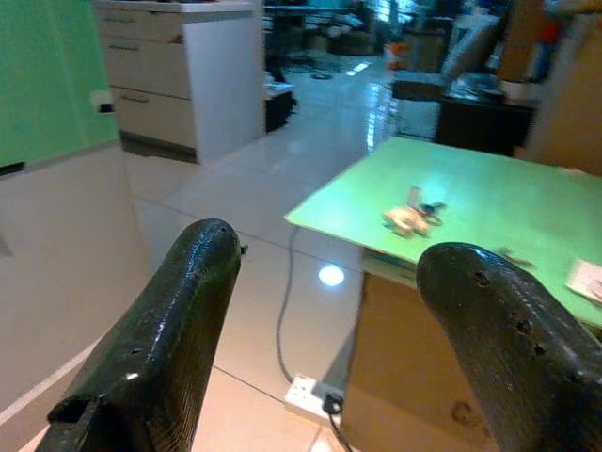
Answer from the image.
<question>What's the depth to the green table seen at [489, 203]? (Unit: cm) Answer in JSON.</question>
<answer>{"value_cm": 57.1}</answer>
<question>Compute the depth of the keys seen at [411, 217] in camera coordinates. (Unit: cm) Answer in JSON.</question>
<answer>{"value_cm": 48.4}</answer>
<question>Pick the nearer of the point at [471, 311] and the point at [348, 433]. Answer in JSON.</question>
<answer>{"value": "point at [471, 311]"}</answer>
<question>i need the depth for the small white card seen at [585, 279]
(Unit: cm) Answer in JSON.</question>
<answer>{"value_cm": 42.7}</answer>
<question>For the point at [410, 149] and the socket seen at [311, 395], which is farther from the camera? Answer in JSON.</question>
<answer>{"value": "socket seen at [311, 395]"}</answer>
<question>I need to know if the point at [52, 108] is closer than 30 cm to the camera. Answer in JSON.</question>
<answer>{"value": false}</answer>
